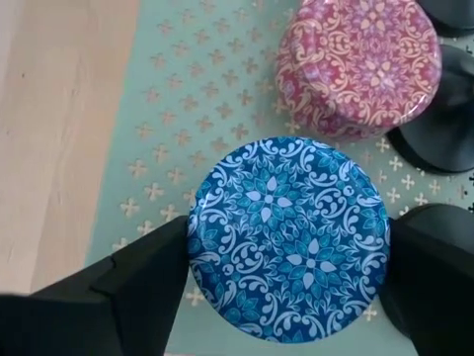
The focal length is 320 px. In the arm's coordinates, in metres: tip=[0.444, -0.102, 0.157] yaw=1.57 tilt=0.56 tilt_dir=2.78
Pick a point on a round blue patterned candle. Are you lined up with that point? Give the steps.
Round blue patterned candle: at (287, 242)
Going straight down, the gripper lands at: (287, 230)
Offset right in the image: about -0.004 m
Offset up in the image: about -0.003 m
Image right, in the arm's axes = (cos(yaw), sin(yaw)) = (cos(1.57), sin(1.57)) = (0.001, 1.000)
Image up, in the arm's axes = (-sin(yaw), cos(yaw)) = (-1.000, 0.001)
Move = offset right * image right + offset up * image up = -0.004 * (0.001, 1.000) + (-0.003) * (-1.000, 0.001) = (0.003, -0.004) m
Goal = tip + move = (0.444, -0.102) + (0.003, -0.004) = (0.447, -0.106) m
Distance to move = sqrt(0.003^2 + (-0.004)^2) = 0.005 m
Lined up (within 0.02 m)? 0.005 < 0.02, so yes
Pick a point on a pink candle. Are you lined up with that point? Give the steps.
Pink candle: at (357, 64)
Going straight down, the gripper lands at: (287, 230)
Offset right in the image: about 0.024 m
Offset up in the image: about 0.058 m
Image right, in the arm's axes = (cos(yaw), sin(yaw)) = (cos(1.57), sin(1.57)) = (0.001, 1.000)
Image up, in the arm's axes = (-sin(yaw), cos(yaw)) = (-1.000, 0.001)
Move = offset right * image right + offset up * image up = 0.024 * (0.001, 1.000) + 0.058 * (-1.000, 0.001) = (-0.058, 0.024) m
Goal = tip + move = (0.444, -0.102) + (-0.058, 0.024) = (0.386, -0.078) m
Distance to move = sqrt((-0.058)^2 + 0.024^2) = 0.063 m
Lined up (within 0.02 m)? 0.063 >= 0.02, so no
